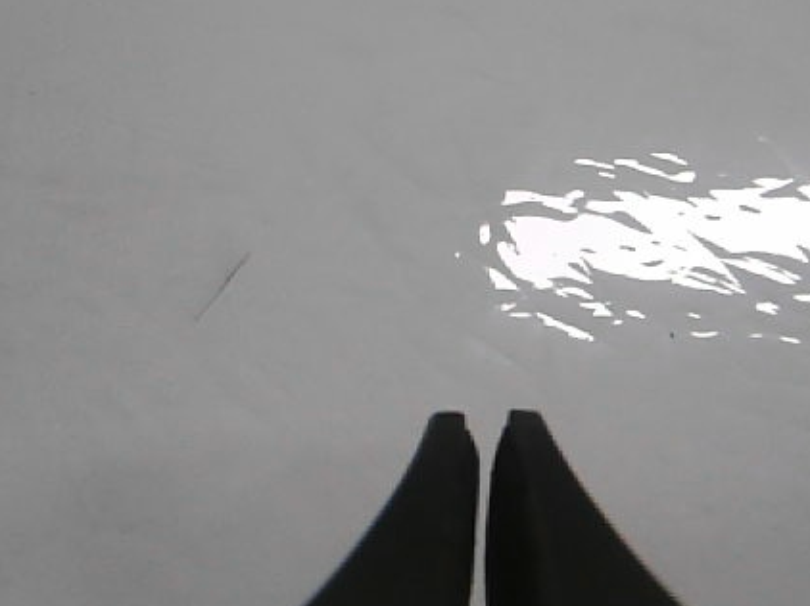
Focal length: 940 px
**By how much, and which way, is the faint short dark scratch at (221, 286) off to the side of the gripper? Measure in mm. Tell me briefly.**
54 mm to the left.

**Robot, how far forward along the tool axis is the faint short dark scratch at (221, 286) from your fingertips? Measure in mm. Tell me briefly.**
82 mm more.

